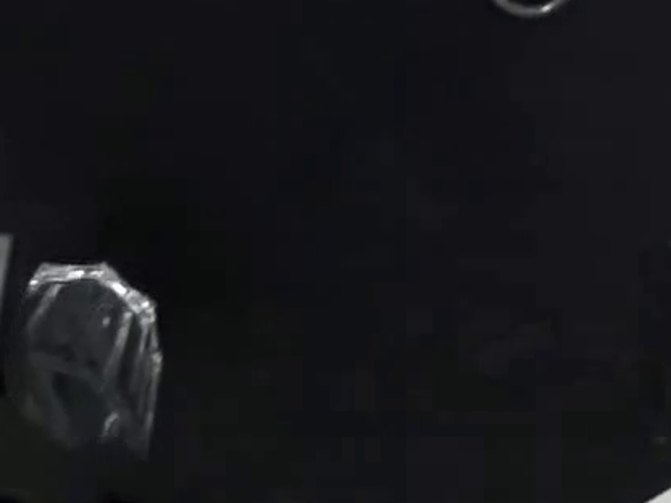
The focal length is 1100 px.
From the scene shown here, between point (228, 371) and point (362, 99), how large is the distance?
0.117 meters

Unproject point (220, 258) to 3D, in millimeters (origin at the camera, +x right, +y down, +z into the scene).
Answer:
(-41, 3, 394)

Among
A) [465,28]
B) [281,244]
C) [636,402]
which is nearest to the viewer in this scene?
[465,28]

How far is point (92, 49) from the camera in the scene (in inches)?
14.05

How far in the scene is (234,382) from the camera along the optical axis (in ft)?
1.370

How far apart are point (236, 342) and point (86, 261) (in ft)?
0.204

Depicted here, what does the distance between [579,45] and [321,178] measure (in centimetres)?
9.0

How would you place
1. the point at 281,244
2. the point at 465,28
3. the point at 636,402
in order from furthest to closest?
the point at 636,402 → the point at 281,244 → the point at 465,28

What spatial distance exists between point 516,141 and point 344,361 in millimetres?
102

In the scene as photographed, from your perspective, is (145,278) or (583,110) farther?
(145,278)

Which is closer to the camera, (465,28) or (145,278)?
(465,28)

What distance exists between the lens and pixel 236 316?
404 mm

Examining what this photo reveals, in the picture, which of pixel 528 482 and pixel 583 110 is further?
pixel 528 482

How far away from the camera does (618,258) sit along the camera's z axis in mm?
390

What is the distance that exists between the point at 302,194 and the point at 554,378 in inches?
4.31

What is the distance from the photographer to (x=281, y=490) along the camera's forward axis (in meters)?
0.441

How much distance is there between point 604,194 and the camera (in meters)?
0.379

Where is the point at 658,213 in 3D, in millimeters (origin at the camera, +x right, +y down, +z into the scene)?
(100, -13, 382)

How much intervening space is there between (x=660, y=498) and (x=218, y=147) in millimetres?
203

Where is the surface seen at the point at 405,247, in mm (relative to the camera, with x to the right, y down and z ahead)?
(22, -2, 390)

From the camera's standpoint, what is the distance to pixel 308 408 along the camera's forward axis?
422mm

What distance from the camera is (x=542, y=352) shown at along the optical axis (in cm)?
40.8

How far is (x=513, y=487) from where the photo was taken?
435mm
